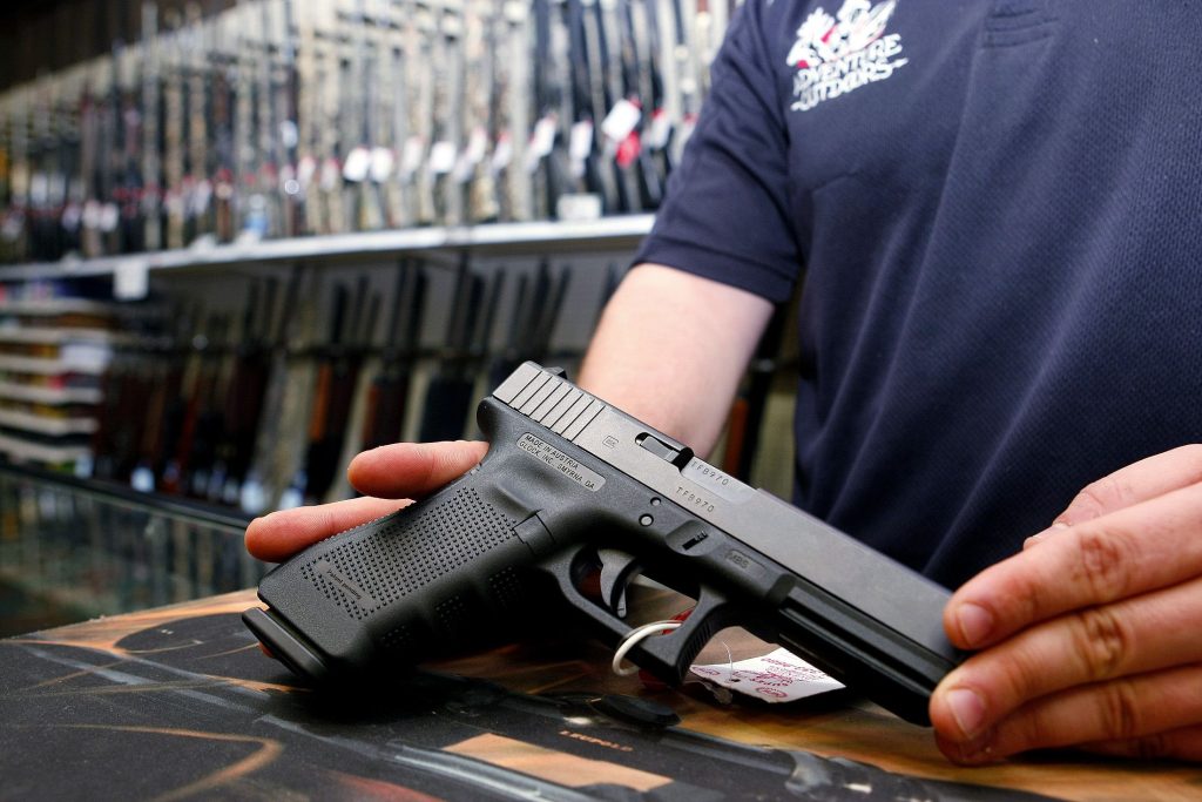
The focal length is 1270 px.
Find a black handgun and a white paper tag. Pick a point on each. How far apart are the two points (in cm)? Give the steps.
Black handgun: at (589, 550), depth ~ 39.9 cm
White paper tag: at (769, 678), depth ~ 39.2 cm
Difference across the image ~ 6.8 cm
Depth difference = 39.9 - 39.2 = 0.7 cm
Total distance = sqrt(difference across the image**2 + depth difference**2) = sqrt(6.8**2 + 0.7**2) = 6.8 cm
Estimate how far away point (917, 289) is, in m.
0.489
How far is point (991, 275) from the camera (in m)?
0.475
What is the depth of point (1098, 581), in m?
0.324
